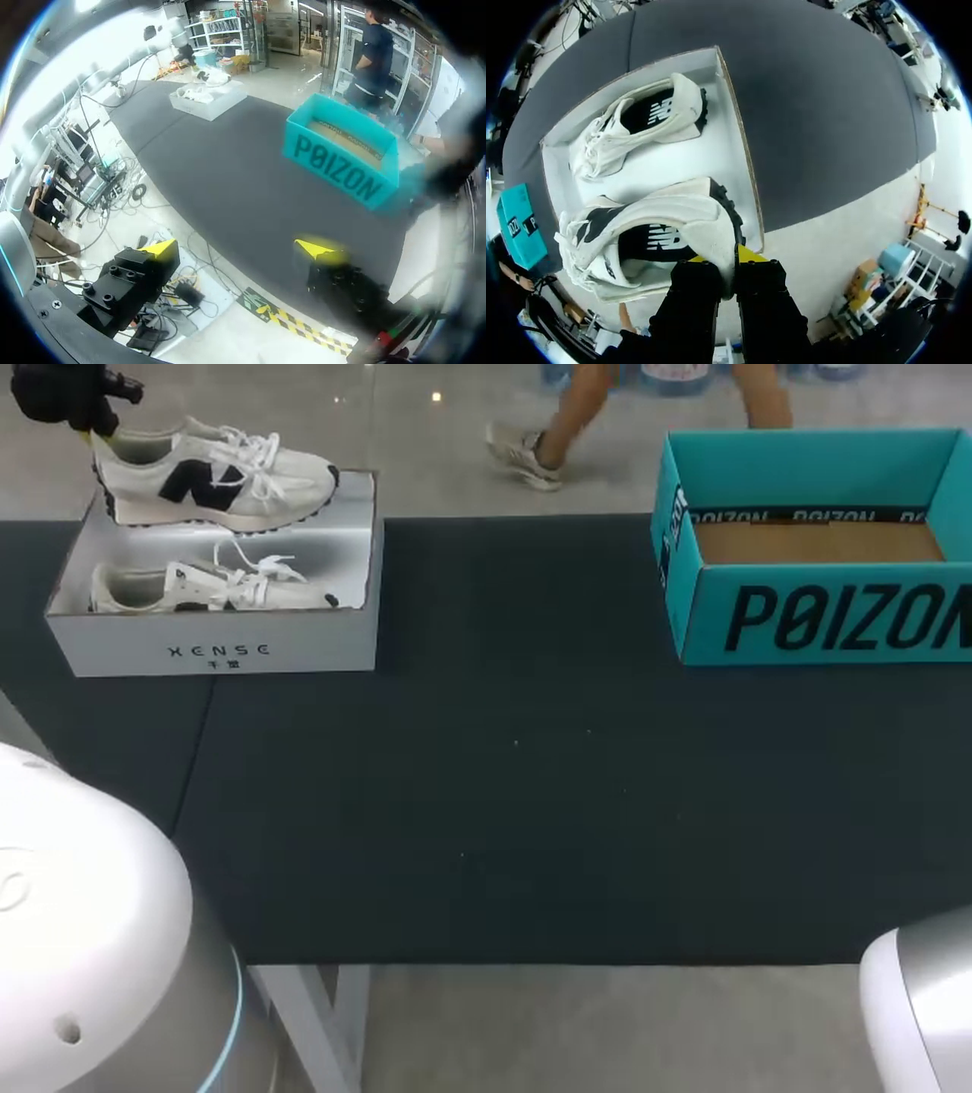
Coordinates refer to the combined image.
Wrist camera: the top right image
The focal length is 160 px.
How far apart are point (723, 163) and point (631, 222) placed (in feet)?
0.641

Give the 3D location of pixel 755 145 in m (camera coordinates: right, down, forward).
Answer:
(0.048, -0.073, 0.284)

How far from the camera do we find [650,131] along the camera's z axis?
0.552 feet

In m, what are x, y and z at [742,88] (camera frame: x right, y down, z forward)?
(0.024, -0.182, 0.258)

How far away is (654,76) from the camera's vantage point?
164 mm

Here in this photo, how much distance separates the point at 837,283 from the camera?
59.62 inches

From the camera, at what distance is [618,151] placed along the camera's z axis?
17.1 centimetres

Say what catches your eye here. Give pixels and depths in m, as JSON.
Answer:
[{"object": "white sneaker", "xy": [660, 220], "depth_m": 0.094}, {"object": "white shoebox", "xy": [714, 159], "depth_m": 0.268}]

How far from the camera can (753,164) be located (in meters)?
0.290

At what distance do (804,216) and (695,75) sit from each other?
13.62 inches

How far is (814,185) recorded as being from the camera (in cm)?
31.4

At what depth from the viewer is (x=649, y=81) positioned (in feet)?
0.557

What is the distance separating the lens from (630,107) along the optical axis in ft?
0.611

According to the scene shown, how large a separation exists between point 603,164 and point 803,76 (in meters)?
0.406

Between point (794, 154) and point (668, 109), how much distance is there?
0.243m

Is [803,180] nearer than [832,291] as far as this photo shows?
Yes

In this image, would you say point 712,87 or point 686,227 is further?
point 712,87
